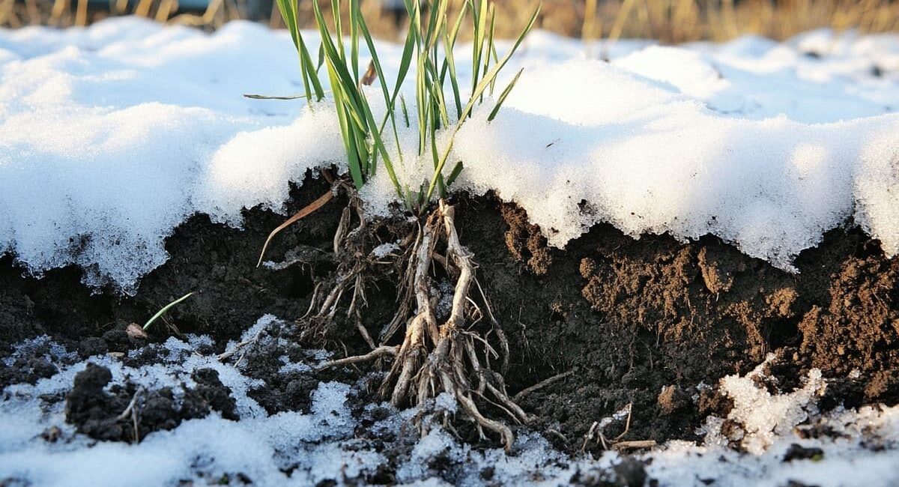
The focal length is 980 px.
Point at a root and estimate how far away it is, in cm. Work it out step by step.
Pixel: (419, 315)
Endpoints: (340, 221), (512, 442)
Apparent span = √((512 - 340)² + (442 - 221)²) = 280 px
Physical span ≈ 14.0 cm
Depth = focal length × physical span / apparent span = 980 × 14.0 / 280 = 49.0 cm
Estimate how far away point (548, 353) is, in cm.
50.0
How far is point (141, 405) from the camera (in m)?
0.433
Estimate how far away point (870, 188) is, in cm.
46.0
